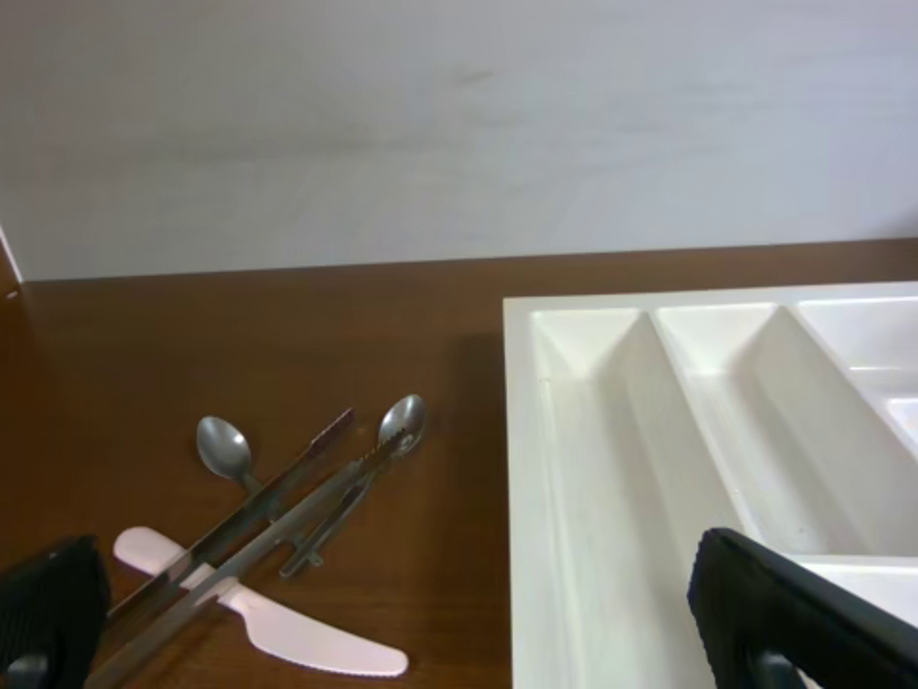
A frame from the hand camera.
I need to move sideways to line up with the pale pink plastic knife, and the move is 50mm to the left.
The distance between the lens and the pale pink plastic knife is 273mm.
